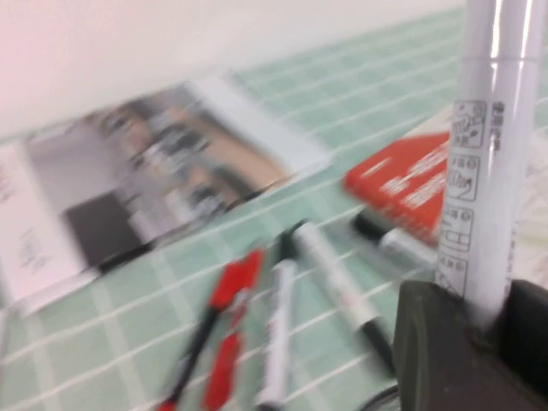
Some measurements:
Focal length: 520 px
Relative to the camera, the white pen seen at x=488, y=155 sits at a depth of 10.2 centimeters.
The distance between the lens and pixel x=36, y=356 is 34.9 centimeters.
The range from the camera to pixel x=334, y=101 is 58.6 centimeters.
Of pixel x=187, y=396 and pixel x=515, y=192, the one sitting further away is pixel x=187, y=396.
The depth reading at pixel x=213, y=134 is 52.8 centimeters.
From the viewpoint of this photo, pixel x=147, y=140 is 52.2 centimeters away.
